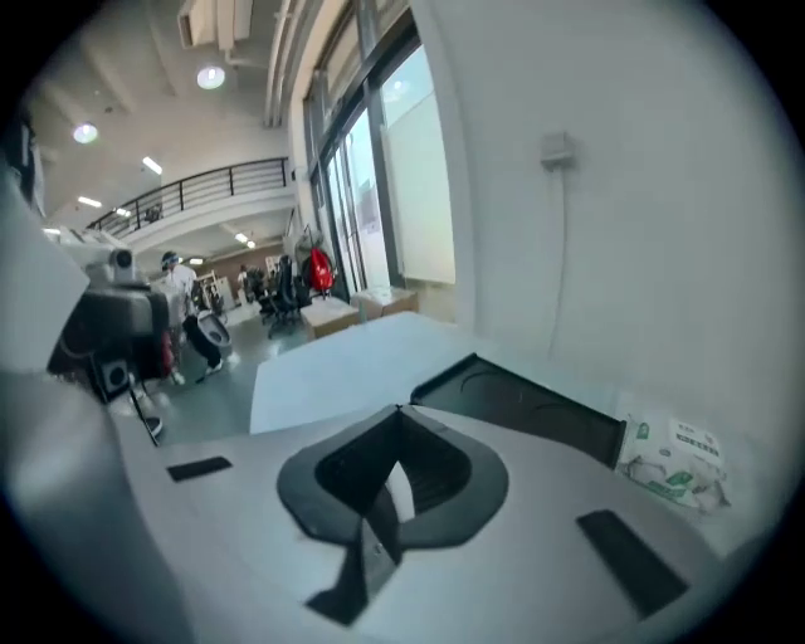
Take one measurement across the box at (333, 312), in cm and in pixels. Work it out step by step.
Actual size ≈ 29.5 cm
Edge pixels: (305, 321), (353, 307)
Apparent size = √((353 - 305)² + (321 - 307)²) = 50 px
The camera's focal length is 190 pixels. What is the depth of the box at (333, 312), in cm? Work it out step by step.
Distance from the camera = focal length · actual size / apparent size = 190 · 29.5 / 50 = 112.1 cm
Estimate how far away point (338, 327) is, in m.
1.011
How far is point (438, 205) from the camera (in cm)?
113.8
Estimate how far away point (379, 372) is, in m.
0.452
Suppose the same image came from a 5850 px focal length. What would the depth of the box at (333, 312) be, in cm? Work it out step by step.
Distance from the camera = focal length · actual size / apparent size = 5850 · 29.5 / 50 = 3451.5 cm
